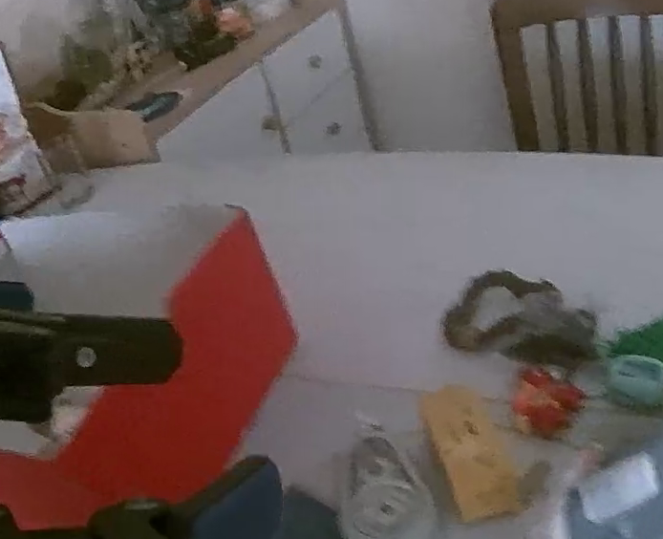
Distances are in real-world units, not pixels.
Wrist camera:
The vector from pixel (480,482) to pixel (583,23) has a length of 38.7 inches.
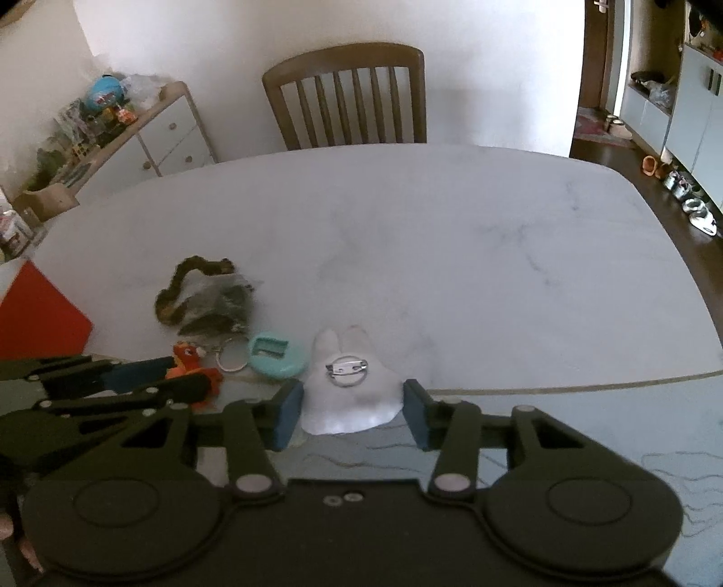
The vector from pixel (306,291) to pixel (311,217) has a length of 3.4 inches.
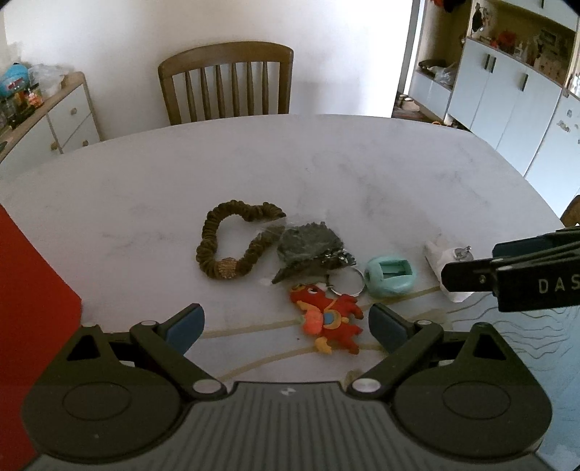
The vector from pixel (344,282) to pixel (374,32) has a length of 42.7 inches.
